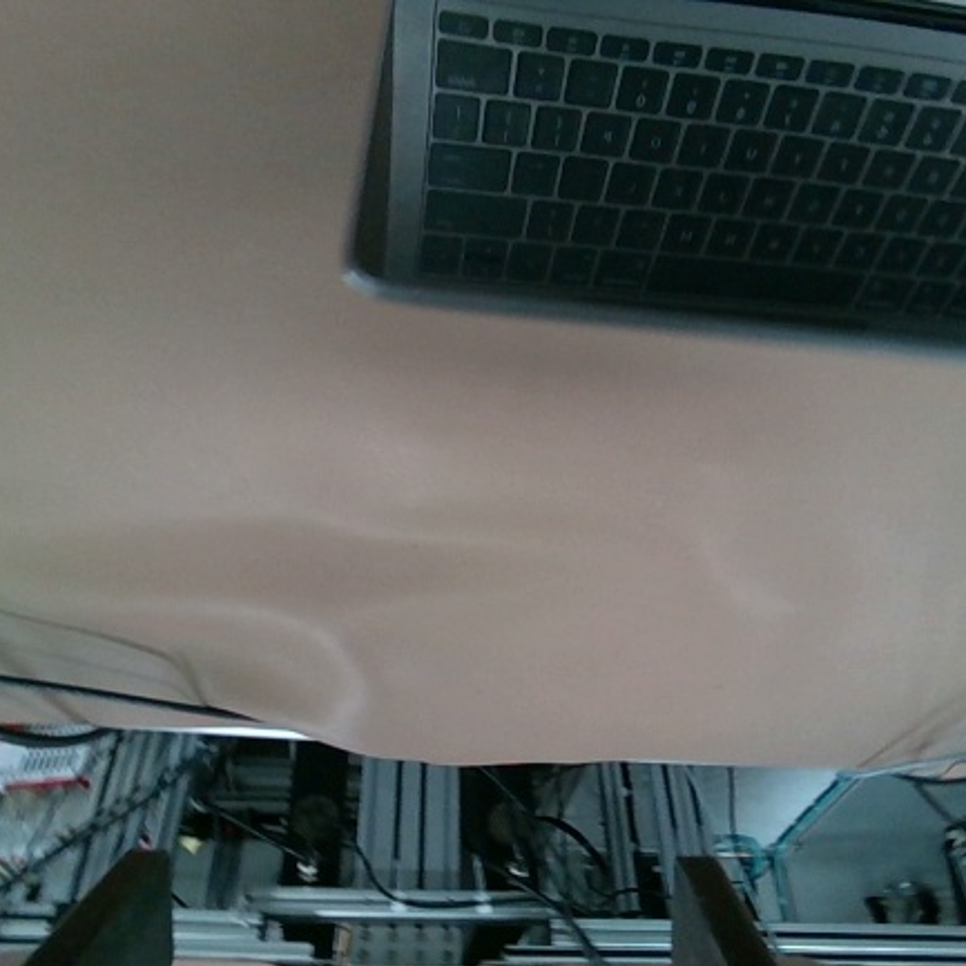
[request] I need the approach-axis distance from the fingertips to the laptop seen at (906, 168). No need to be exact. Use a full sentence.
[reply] Along where the gripper points, the separation between its tips and the laptop seen at (906, 168) is 8 in.
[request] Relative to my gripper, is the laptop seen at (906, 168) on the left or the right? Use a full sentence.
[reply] The laptop seen at (906, 168) is positioned to the gripper's right.
